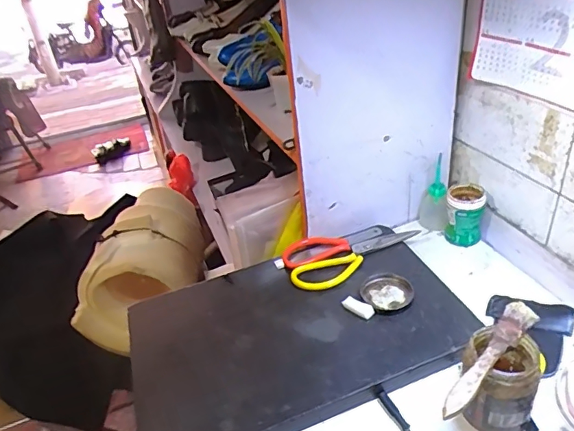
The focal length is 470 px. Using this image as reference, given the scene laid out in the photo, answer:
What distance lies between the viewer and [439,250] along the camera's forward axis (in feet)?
2.362

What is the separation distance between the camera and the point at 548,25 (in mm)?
540

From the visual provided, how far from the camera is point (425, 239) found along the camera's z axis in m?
0.761

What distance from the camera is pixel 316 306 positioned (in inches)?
24.56

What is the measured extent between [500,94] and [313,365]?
1.427 feet

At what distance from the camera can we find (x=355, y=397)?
51.6cm

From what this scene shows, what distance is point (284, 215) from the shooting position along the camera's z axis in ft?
2.497

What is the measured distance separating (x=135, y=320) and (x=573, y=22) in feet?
2.122

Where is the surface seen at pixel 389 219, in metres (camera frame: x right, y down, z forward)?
(0.169, 0.007, 0.783)

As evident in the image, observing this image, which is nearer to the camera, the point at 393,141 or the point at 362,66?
the point at 362,66

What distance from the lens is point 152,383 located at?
559 mm

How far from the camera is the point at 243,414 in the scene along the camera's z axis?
0.508 m

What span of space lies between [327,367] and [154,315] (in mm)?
270

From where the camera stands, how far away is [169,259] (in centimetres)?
94.3

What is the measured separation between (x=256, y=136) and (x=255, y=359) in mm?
839

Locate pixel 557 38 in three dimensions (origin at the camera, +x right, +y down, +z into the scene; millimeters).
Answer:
(306, -200, 537)

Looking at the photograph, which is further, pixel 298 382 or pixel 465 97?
pixel 465 97

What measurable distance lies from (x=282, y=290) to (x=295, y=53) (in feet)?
1.042

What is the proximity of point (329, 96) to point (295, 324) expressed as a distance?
1.012ft

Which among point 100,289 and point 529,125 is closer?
point 529,125

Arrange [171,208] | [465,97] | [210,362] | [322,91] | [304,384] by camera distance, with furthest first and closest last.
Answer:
[171,208]
[465,97]
[322,91]
[210,362]
[304,384]

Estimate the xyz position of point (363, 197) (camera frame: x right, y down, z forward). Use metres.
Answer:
(0.121, -0.029, 0.750)

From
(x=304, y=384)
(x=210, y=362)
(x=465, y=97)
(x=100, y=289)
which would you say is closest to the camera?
(x=304, y=384)
